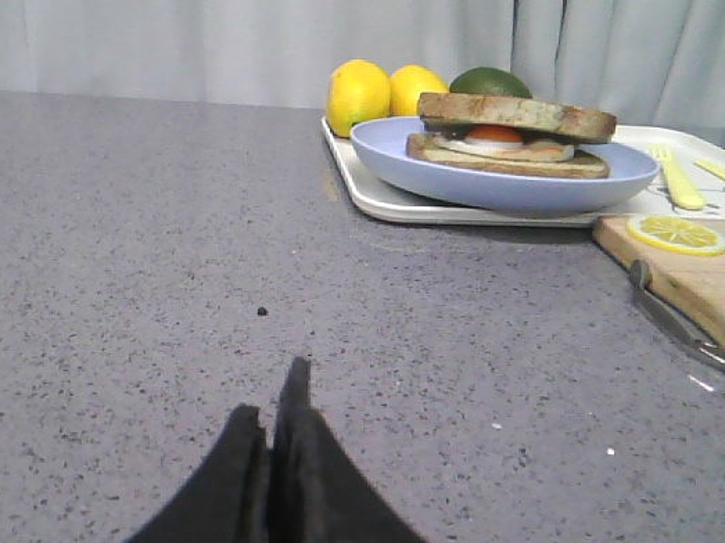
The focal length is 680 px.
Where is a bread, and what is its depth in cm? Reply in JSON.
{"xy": [445, 111], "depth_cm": 49.6}
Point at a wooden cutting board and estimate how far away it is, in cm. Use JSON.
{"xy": [689, 283], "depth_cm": 37.0}
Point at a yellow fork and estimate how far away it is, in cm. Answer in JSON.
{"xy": [686, 197], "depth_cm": 52.7}
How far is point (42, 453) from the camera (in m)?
0.248
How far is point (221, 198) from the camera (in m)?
0.494
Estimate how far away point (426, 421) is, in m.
0.278
